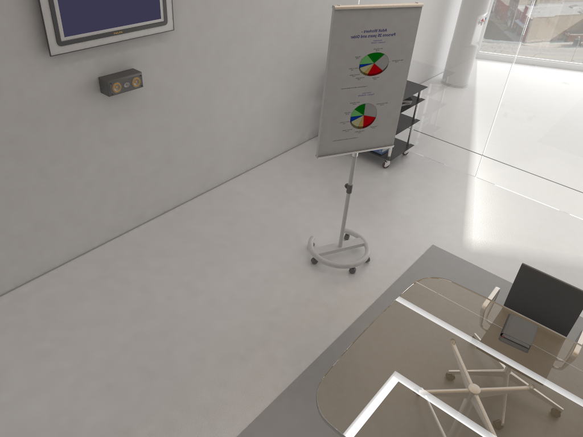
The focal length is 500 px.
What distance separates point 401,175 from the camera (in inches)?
223

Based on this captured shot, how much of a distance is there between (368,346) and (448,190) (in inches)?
126

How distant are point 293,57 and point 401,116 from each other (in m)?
1.47

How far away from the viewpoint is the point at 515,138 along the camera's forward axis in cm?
528

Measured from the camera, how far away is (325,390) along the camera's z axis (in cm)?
245

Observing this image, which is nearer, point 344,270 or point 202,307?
point 202,307

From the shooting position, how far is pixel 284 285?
4.08 metres

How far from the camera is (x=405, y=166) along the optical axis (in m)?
5.84

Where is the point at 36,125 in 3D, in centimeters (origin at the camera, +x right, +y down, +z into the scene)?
(-174, -63, 343)

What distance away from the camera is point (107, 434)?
9.68 feet

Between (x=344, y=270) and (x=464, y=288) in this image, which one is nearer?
(x=464, y=288)

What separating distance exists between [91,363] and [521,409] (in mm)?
2598

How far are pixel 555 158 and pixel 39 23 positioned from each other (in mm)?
4714

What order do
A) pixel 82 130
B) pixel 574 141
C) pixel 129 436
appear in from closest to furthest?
pixel 129 436, pixel 82 130, pixel 574 141

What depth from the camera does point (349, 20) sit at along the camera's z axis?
10.4 feet

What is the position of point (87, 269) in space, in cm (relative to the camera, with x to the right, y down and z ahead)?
(-164, 42, 407)

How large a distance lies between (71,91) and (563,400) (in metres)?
3.55

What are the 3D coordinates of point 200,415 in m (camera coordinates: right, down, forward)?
(-0.56, 1.21, 3.09)

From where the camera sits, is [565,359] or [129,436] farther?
[129,436]

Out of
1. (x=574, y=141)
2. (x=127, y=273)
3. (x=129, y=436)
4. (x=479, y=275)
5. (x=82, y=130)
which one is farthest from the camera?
(x=574, y=141)

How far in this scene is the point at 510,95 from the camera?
513 centimetres

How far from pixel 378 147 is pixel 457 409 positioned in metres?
2.08

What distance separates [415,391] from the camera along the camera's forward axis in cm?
248
